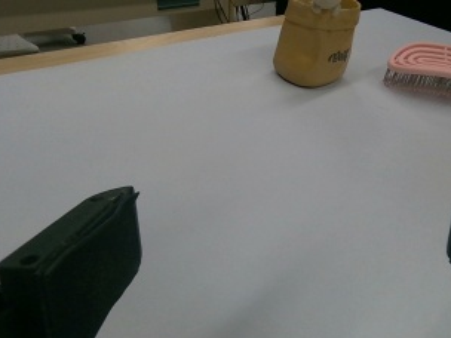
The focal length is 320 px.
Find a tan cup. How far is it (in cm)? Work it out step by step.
Position in the image: (313, 51)
Edge pixels: (280, 31), (351, 48)
Apparent span = sqrt((351 - 280)**2 + (48 - 31)**2) = 73 px
True span ~ 7.6 cm
Depth = focal length * true span / apparent span = 320 * 7.6 / 73 = 33.3 cm
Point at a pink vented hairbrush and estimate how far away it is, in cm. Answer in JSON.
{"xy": [435, 68], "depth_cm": 34.3}
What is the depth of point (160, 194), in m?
0.210
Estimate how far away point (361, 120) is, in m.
0.303
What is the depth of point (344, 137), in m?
0.281
